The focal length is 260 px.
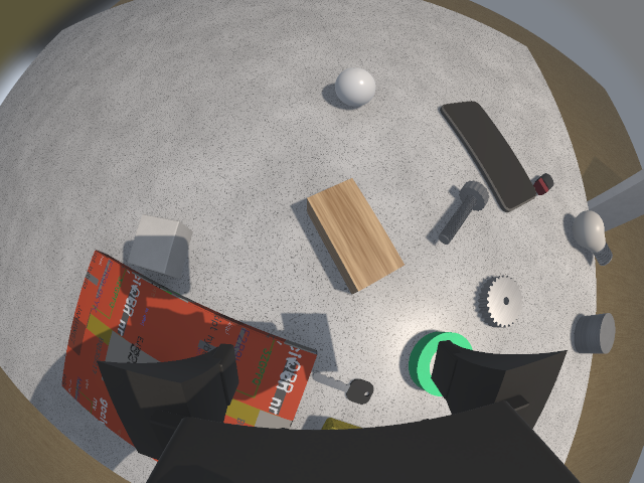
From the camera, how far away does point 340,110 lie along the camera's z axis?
0.259 meters

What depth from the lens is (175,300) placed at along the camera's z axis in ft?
0.586

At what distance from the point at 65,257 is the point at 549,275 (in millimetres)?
548

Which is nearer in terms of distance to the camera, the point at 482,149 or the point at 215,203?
the point at 215,203

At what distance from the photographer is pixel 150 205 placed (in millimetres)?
220

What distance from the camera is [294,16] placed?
0.319 meters

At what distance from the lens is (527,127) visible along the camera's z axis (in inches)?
11.02

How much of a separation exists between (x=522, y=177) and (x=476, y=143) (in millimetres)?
71

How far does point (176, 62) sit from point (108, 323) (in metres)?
0.349

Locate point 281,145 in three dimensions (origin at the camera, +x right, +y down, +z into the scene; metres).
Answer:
(-0.039, -0.093, 0.242)

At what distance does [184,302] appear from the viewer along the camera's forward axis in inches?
7.03

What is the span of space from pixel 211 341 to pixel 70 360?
0.167 meters

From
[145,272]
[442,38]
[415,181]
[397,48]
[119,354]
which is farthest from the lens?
[442,38]

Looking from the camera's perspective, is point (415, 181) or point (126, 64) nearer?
point (415, 181)

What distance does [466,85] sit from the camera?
0.291 metres

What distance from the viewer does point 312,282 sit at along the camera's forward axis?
0.208 metres

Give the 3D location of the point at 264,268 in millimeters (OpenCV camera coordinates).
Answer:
(-47, 22, 210)
